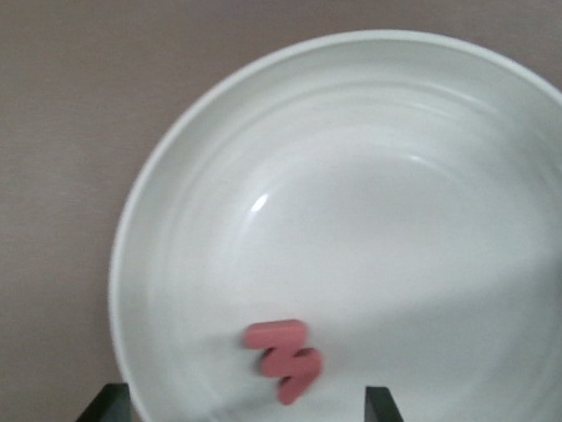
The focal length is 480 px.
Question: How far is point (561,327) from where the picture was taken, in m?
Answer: Point (561,327) sits about 0.188 m away.

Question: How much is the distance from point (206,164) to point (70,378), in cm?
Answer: The distance is about 11.5 cm.

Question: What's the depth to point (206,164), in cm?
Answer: About 18.8 cm.

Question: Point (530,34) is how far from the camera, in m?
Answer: 0.189 m.

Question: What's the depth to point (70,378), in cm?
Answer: 21.1 cm, roughly.

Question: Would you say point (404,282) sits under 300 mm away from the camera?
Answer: yep

